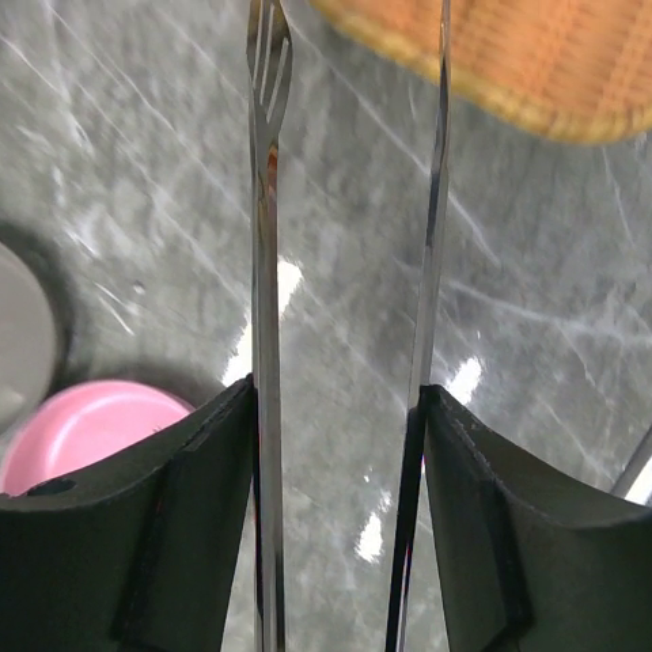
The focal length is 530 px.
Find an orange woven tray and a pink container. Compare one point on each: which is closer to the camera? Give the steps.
Orange woven tray: pixel (576, 71), depth ~ 22.1 cm
Pink container: pixel (94, 420), depth ~ 26.3 cm
Comparison: 22.1 < 26.3
Closer: orange woven tray
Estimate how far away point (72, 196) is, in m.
0.256
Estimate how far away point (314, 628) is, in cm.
28.5
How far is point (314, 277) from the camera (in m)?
0.256
